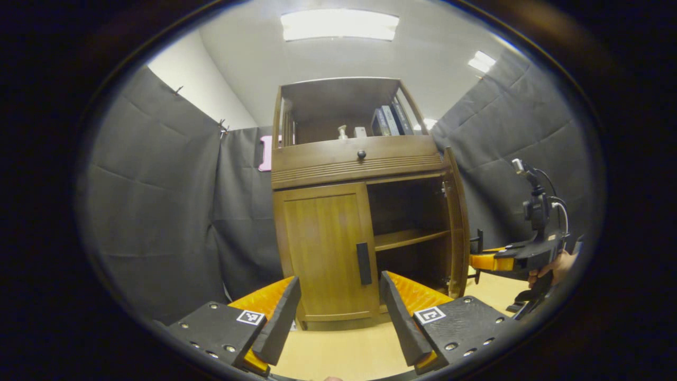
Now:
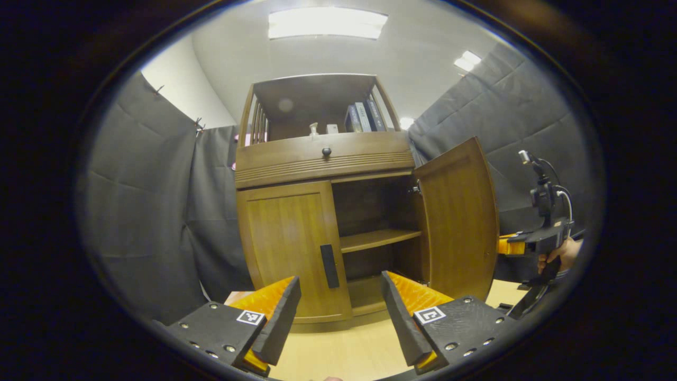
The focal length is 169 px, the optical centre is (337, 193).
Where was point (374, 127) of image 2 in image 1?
[401, 130]
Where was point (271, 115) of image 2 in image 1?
[298, 117]
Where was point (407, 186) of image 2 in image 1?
[437, 187]
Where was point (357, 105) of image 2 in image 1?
[384, 108]
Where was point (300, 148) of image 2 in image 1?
[335, 151]
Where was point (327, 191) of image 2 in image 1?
[362, 192]
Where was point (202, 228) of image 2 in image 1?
[227, 227]
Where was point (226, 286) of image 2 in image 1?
[248, 285]
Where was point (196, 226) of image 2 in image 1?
[222, 226]
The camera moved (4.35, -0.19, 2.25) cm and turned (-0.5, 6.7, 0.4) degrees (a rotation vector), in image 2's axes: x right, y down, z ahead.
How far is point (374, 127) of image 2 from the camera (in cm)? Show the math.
Same point in image 1: (401, 130)
Lens distortion: too large to triangulate
Depth by eye ≈ 68.3 cm
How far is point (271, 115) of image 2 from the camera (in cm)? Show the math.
Same point in image 1: (298, 117)
Lens distortion: too large to triangulate
Depth by eye ≈ 79.8 cm
